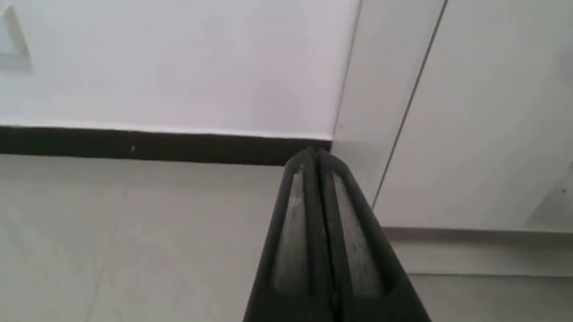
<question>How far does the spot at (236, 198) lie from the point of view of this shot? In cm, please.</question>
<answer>82.6 cm</answer>
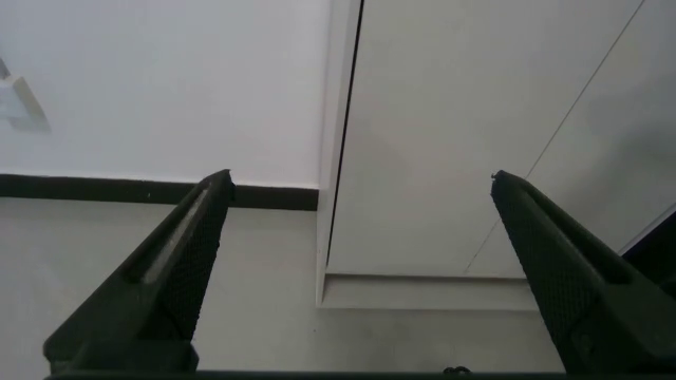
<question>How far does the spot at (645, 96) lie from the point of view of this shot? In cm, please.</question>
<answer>38.2 cm</answer>
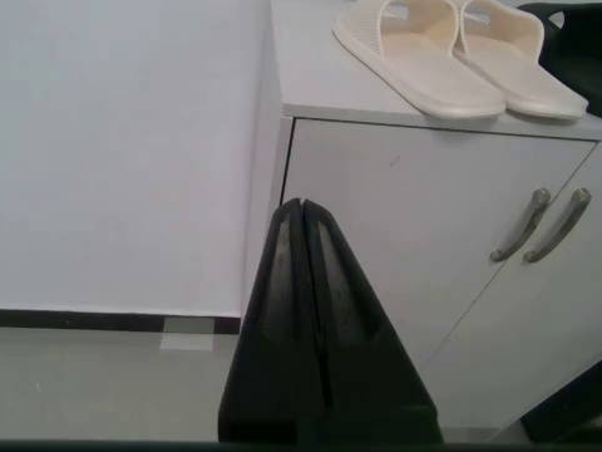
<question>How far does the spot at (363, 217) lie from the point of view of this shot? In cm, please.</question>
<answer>38.5 cm</answer>
